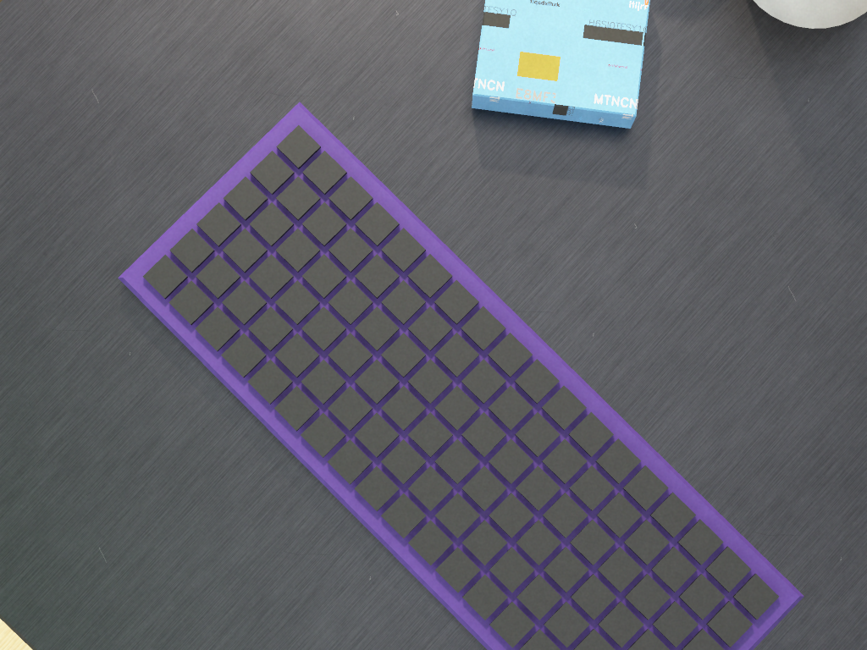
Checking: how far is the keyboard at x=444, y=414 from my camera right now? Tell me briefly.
The camera is 34.5 inches from the keyboard at x=444, y=414.

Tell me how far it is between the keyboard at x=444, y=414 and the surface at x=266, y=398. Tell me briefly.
I get 3.5 inches.

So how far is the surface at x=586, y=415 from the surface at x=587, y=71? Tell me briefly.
About 6.9 inches, straight-line.

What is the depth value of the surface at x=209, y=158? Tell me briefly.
I'd say 35.9 inches.

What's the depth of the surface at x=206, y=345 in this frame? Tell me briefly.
That's 34.8 inches.

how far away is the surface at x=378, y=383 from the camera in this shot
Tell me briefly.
Somewhere near 34.6 inches.

